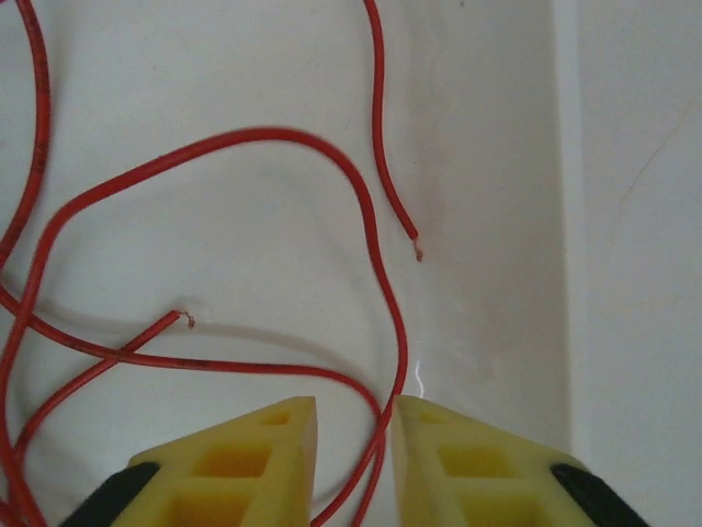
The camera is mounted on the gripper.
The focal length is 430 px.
Is the pointing axis of your fingers within 22 millimetres of the white plastic tray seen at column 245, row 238? True or false?
false
how much further does the gripper need to advance to be level with the white plastic tray
(Unit: mm) Reply in plain English.
The white plastic tray lies ahead of the gripper tips, along the gripper axis, by 52 millimetres.
